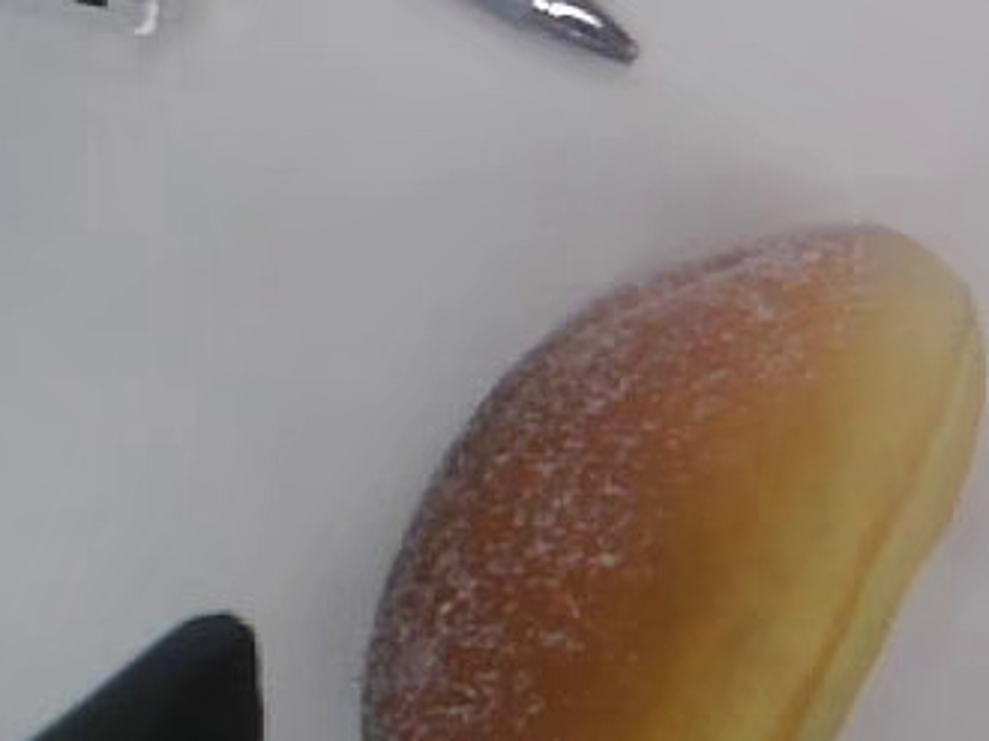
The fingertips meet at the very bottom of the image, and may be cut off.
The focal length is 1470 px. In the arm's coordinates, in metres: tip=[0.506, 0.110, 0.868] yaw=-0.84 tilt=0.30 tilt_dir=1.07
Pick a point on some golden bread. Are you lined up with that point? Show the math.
Golden bread: pixel (666, 616)
Going straight down, the gripper lands at: (728, 571)
Offset right in the image: about -0.007 m
Offset up in the image: about -0.005 m
Image right, in the arm's axes = (cos(yaw), sin(yaw)) = (cos(-0.84), sin(-0.84)) = (0.667, -0.745)
Image up, in the arm's axes = (-sin(yaw), cos(yaw)) = (0.745, 0.667)
Move = offset right * image right + offset up * image up = -0.007 * (0.667, -0.745) + (-0.005) * (0.745, 0.667) = (-0.008, 0.002) m
Goal = tip + move = (0.506, 0.110) + (-0.008, 0.002) = (0.498, 0.112) m
Length of the move = sqrt((-0.008)^2 + 0.002^2) = 0.008 m
Lined up (within 0.02 m)? 0.008 < 0.02, so yes
